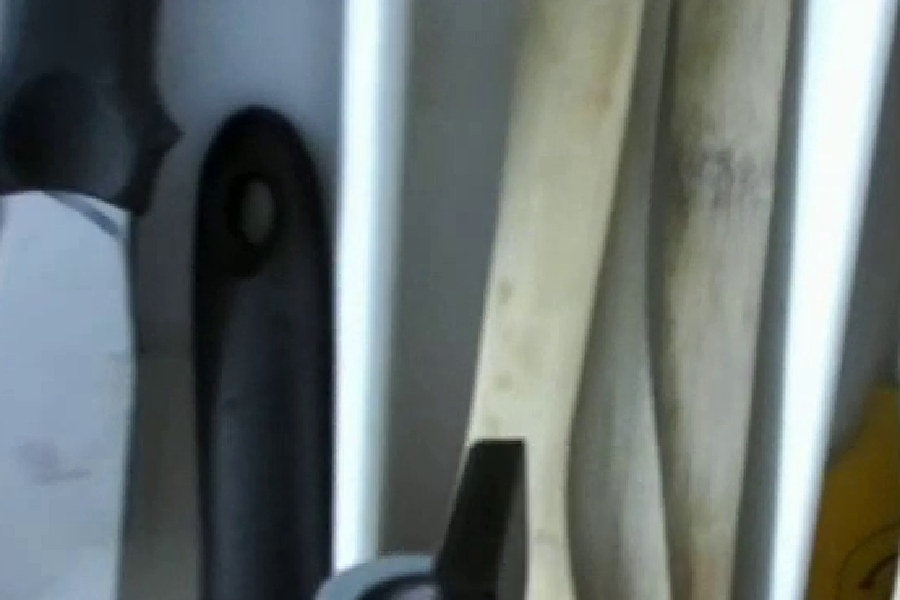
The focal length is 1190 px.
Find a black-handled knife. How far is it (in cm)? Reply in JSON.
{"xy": [261, 227], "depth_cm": 24.2}
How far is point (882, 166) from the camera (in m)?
0.26
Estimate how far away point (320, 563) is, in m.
0.24
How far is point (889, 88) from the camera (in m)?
0.25
